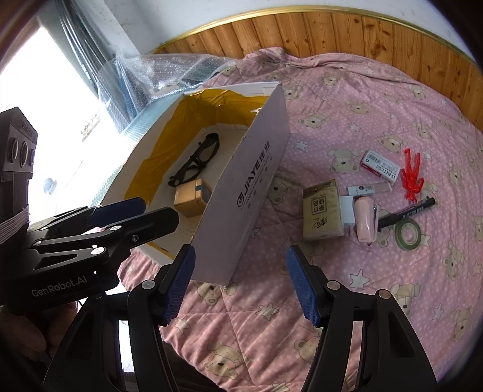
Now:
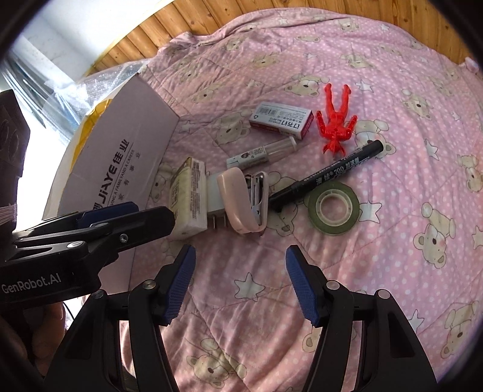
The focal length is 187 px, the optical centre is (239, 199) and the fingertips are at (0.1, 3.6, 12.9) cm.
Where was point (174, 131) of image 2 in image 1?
[287, 145]
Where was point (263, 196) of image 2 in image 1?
[376, 219]
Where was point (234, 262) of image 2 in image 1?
[351, 262]
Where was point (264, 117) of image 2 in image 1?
[372, 163]
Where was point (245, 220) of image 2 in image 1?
[371, 233]
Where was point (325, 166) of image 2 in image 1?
[406, 207]
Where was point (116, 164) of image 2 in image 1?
[260, 162]
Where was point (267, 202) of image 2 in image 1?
[377, 224]
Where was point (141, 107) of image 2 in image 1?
[280, 116]
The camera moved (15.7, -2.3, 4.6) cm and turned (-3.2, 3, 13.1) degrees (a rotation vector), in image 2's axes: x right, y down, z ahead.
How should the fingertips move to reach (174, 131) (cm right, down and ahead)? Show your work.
Match in image 1: (287, 145)
Lens distortion: too large to triangulate
Depth ≈ 28.8 cm
Right of the camera ≈ -10.9 cm
Down from the camera ≈ -11.5 cm
From the fingertips = (right, down, depth) − fingertips = (-10.9, -11.5, 28.8) − (0.1, 3.6, 12.9) = (-11.0, -15.1, 15.9) cm
Between the fingers? no
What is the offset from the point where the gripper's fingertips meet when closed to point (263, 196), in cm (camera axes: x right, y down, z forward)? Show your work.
Match in image 1: (376, 219)
Lens distortion: too large to triangulate
Depth ≈ 16.9 cm
Right of the camera = (x − centre x) × depth ÷ focal length = (263 − 239) × 16.9 ÷ 187 = 2.2 cm
Down from the camera = (y − centre y) × depth ÷ focal length = (196 − 199) × 16.9 ÷ 187 = -0.3 cm
From the fingertips = (right, down, depth) − fingertips = (2.2, -0.3, 16.9) − (0.1, 3.6, 12.9) = (2.1, -3.9, 4.0) cm
Between the fingers? no
